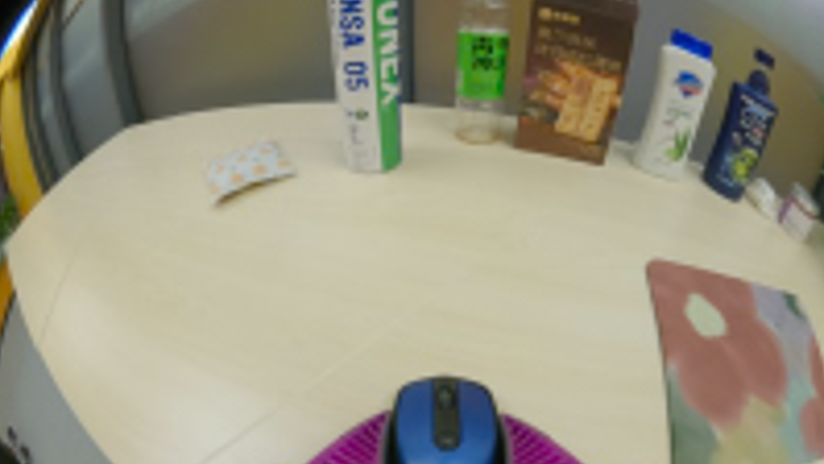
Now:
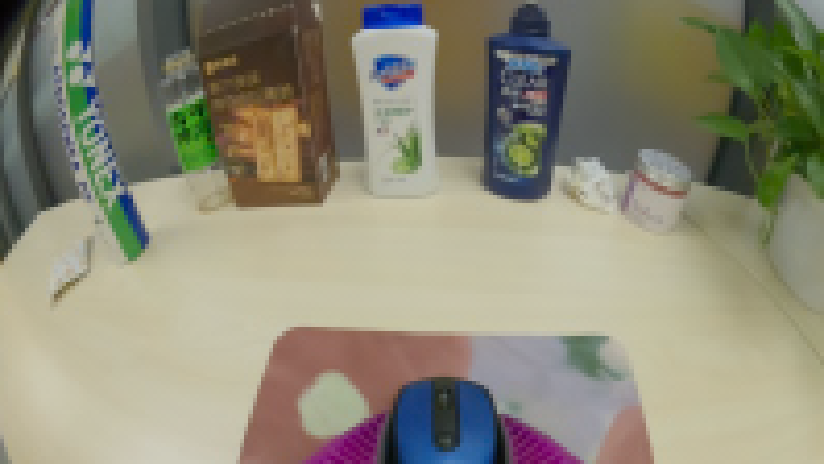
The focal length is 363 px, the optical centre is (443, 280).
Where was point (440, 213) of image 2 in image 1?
[692, 196]
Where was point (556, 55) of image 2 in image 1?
[774, 111]
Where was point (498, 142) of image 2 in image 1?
[729, 156]
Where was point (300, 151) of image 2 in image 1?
[606, 116]
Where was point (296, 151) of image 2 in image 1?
[603, 115]
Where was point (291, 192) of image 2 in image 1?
[581, 148]
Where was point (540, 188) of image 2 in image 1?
[739, 193]
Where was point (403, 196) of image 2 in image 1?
[662, 176]
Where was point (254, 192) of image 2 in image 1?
[542, 138]
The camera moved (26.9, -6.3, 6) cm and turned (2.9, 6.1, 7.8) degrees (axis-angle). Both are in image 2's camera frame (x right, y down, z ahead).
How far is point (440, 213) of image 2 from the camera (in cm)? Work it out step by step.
Match in image 1: (692, 196)
Lens distortion: too large to triangulate
Estimated depth ≈ 36.1 cm
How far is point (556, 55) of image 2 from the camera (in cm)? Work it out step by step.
Match in image 1: (774, 111)
Lens distortion: too large to triangulate
Estimated depth ≈ 26.7 cm
